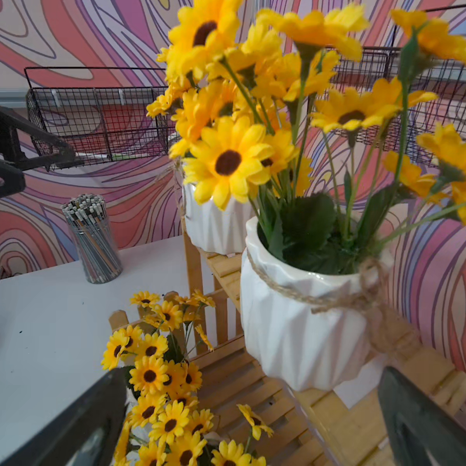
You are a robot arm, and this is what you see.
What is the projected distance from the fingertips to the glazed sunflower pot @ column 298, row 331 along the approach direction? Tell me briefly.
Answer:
Around 1.4 in forward.
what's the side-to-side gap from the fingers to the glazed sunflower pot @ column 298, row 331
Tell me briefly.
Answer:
About 0.8 in right.
